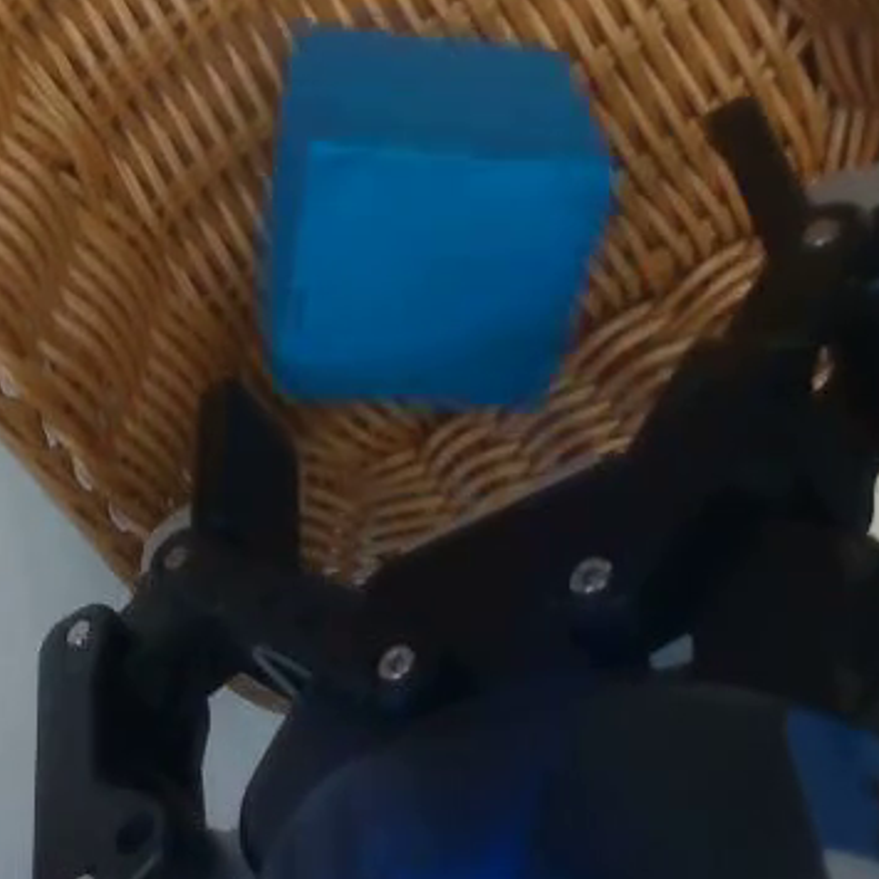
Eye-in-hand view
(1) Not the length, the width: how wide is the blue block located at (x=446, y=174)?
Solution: 0.056 m
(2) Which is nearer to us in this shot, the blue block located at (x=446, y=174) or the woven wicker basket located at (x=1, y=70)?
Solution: the blue block
